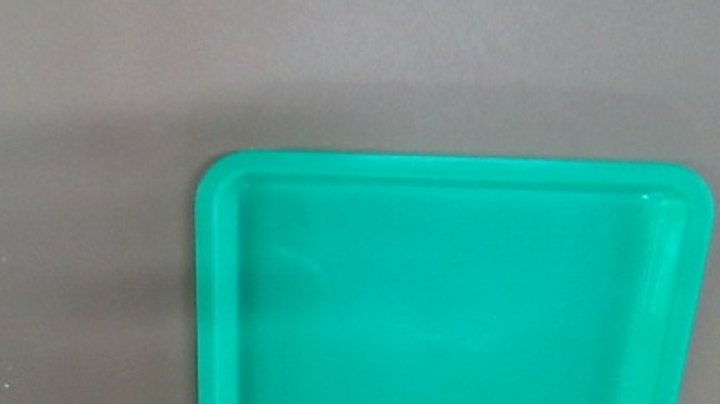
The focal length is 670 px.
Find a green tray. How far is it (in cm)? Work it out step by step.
Position in the image: (438, 333)
Opposite edges: (198, 329), (687, 344)
Size in pixels = sqrt((687 - 198)^2 + (344 - 329)^2) = 489 px
Actual size ≈ 33.5 cm
Distance = focal length * actual size / size in pixels = 670 * 33.5 / 489 = 45.9 cm
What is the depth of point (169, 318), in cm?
48.0
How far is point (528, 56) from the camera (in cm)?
42.6
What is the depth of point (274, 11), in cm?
42.0
